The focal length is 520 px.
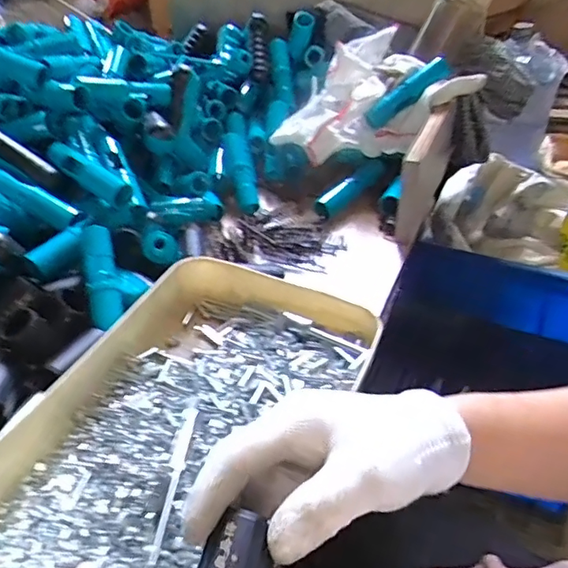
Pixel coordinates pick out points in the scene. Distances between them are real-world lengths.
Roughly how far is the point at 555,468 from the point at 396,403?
118 millimetres

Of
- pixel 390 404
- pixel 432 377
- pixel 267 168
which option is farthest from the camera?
pixel 432 377

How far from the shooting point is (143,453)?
39.5 centimetres

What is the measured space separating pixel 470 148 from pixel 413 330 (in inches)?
11.42

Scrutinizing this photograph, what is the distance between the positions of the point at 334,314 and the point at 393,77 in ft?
1.233

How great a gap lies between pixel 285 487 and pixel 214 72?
683 mm

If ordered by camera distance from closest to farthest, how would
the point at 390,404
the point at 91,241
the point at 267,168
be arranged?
1. the point at 390,404
2. the point at 91,241
3. the point at 267,168

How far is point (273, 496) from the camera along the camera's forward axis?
0.291 meters

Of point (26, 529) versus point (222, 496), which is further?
point (26, 529)

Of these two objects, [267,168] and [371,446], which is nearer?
[371,446]

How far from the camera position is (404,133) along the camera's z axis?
69.6cm

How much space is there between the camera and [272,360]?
18.04 inches

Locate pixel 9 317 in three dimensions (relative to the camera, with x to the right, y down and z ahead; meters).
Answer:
(-0.247, 0.030, 0.456)

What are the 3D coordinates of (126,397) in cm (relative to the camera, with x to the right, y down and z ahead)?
(-14.2, 10.2, 46.1)

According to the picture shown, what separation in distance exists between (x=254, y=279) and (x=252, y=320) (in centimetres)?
4.1

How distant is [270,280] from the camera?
517mm

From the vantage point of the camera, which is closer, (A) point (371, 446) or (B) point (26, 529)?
(A) point (371, 446)

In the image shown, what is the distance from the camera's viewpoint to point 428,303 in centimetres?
87.9

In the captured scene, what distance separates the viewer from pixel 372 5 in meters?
0.825

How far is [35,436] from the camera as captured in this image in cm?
40.9

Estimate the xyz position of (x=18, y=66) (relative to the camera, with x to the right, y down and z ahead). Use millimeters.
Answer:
(-316, -257, 609)

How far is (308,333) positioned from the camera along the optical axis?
1.613ft

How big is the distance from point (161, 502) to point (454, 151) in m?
0.639
